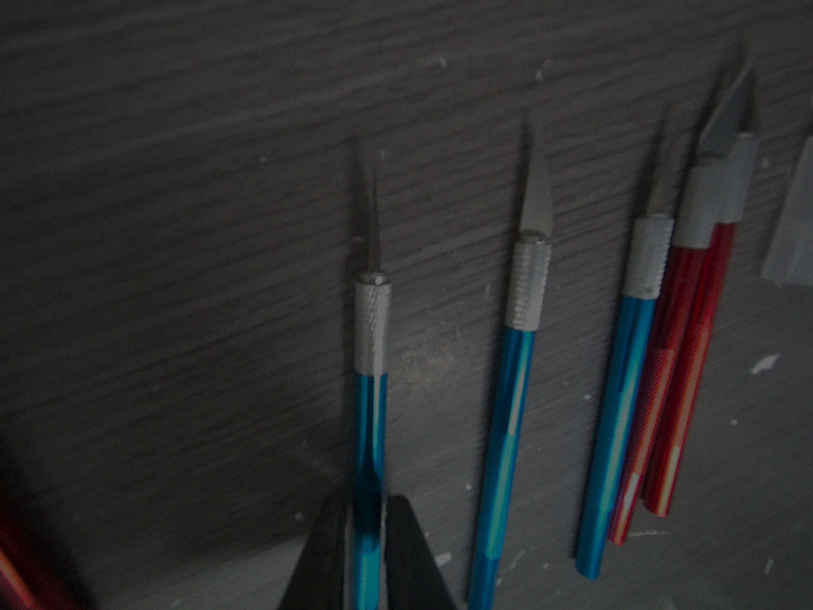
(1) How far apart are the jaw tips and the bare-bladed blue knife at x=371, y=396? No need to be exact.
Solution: 3 centimeters
